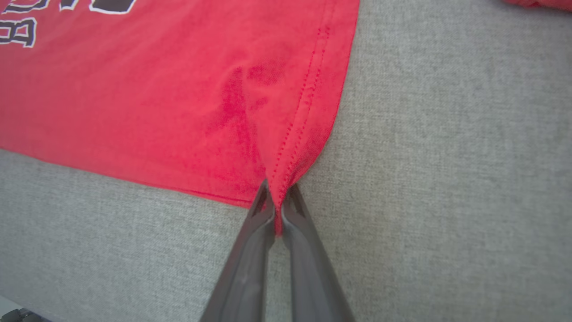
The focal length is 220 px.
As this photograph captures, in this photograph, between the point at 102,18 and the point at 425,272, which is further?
the point at 102,18

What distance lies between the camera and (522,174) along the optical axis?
0.083 meters

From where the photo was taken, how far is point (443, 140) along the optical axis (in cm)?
9.0

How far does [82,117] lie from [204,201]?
0.091 m

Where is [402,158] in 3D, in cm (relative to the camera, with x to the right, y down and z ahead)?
(4.9, -0.1, 9.1)

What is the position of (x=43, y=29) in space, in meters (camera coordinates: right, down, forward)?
(-0.174, -0.093, 0.146)

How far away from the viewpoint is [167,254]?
101 millimetres

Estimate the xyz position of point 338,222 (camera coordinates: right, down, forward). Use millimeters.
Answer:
(22, 26, 91)

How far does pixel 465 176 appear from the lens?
8.6 cm

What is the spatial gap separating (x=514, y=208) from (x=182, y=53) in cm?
16.7

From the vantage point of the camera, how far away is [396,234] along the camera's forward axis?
8.7 cm

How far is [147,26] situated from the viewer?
0.127 meters

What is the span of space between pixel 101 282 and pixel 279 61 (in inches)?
5.50

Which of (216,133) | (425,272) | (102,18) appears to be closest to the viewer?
(425,272)

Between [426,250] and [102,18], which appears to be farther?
[102,18]

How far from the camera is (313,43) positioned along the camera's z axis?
0.106 metres

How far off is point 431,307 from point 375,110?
81 millimetres

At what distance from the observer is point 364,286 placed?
0.279 feet

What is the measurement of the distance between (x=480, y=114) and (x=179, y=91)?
0.455 feet

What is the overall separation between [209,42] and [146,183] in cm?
8.0

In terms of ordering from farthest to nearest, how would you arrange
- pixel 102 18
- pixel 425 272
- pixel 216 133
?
pixel 102 18
pixel 216 133
pixel 425 272

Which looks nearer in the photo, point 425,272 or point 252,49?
point 425,272

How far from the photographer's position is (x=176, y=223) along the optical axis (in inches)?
4.05
